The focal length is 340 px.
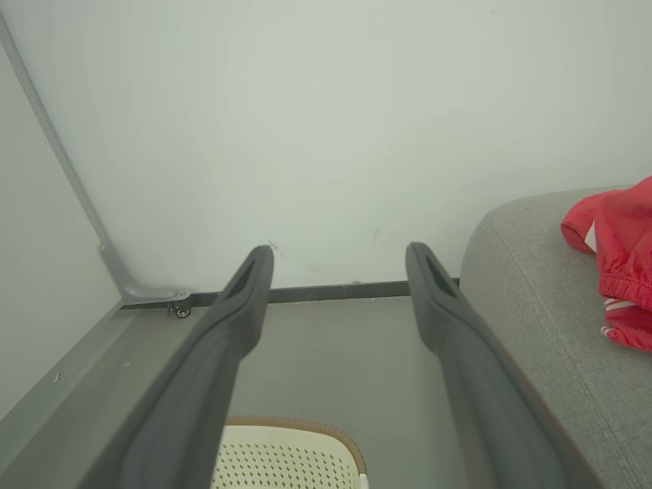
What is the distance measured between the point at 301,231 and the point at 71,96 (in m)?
0.636

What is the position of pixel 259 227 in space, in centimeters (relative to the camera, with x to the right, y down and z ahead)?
(-17.4, -4.5, 88.7)

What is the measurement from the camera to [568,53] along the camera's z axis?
599mm

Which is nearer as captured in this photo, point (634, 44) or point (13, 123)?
point (634, 44)

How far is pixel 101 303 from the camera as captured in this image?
0.931m

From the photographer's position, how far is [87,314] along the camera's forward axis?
34.74 inches

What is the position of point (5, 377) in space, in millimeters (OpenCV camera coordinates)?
(-679, 279, 664)

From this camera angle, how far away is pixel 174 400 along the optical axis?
0.062 m

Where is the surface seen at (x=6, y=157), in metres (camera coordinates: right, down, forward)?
(-0.717, -0.196, 0.743)

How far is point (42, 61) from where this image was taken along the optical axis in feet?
2.575

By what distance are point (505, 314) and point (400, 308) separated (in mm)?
523

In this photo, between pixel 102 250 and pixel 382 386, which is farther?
pixel 102 250

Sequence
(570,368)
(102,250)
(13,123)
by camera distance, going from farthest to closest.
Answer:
(102,250) > (13,123) > (570,368)

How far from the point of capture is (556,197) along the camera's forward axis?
1.611 ft

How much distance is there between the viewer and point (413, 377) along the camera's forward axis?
2.301ft

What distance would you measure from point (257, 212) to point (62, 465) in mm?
682

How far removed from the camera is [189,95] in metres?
0.763

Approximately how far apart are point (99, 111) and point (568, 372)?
1.018 metres

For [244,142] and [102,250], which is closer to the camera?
[244,142]

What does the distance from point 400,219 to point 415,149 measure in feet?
0.529

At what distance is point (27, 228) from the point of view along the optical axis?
76.7 centimetres

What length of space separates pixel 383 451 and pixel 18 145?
1.034 m

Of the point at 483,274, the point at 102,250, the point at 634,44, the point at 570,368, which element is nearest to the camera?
the point at 570,368
